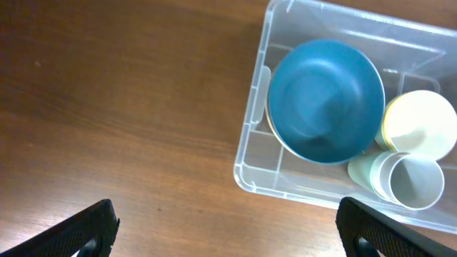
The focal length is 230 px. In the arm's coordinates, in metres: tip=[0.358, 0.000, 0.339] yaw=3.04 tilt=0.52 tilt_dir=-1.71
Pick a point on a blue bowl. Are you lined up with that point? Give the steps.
Blue bowl: at (325, 102)
Spot straight below the gripper: (224, 158)
Error right in the picture ≈ 0.185 m
Error up in the picture ≈ 0.105 m
Picture right, in the arm's axes = (cos(yaw), sin(yaw)) = (cos(3.04), sin(3.04)) = (-0.995, 0.101)
Picture up, in the arm's axes = (-sin(yaw), cos(yaw)) = (-0.101, -0.995)
Move = error right × picture right + error up × picture up = 0.185 × (-0.995, 0.101) + 0.105 × (-0.101, -0.995) = (-0.195, -0.086) m
Target = tip + move = (0.358, 0.000) + (-0.195, -0.086) = (0.163, -0.086) m
Distance to move = √((-0.195)² + (-0.086)²) = 0.213 m
Lined up (within 0.02 m)? 0.213 ≥ 0.02, so no
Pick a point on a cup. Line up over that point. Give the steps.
Cup: at (402, 175)
Spot straight below the gripper: (224, 158)
Error right in the picture ≈ 0.287 m
Error up in the picture ≈ -0.022 m
Picture right, in the arm's axes = (cos(yaw), sin(yaw)) = (cos(3.04), sin(3.04)) = (-0.995, 0.101)
Picture up, in the arm's axes = (-sin(yaw), cos(yaw)) = (-0.101, -0.995)
Move = error right × picture right + error up × picture up = 0.287 × (-0.995, 0.101) + (-0.022) × (-0.101, -0.995) = (-0.283, 0.051) m
Target = tip + move = (0.358, 0.000) + (-0.283, 0.051) = (0.075, 0.051) m
Distance to move = √((-0.283)² + 0.051²) = 0.288 m
Lined up before the move (within 0.02 m)? 0.288 ≥ 0.02, so no
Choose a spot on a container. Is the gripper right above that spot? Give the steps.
Container: at (408, 47)
Spot straight below the gripper: (224, 158)
Error right in the picture ≈ 0.290 m
Error up in the picture ≈ 0.182 m
Picture right, in the arm's axes = (cos(yaw), sin(yaw)) = (cos(3.04), sin(3.04)) = (-0.995, 0.101)
Picture up, in the arm's axes = (-sin(yaw), cos(yaw)) = (-0.101, -0.995)
Move = error right × picture right + error up × picture up = 0.290 × (-0.995, 0.101) + 0.182 × (-0.101, -0.995) = (-0.307, -0.152) m
Target = tip + move = (0.358, 0.000) + (-0.307, -0.152) = (0.051, -0.152) m
Distance to move = √((-0.307)² + (-0.152)²) = 0.343 m
Lined up (within 0.02 m)? 0.343 ≥ 0.02, so no
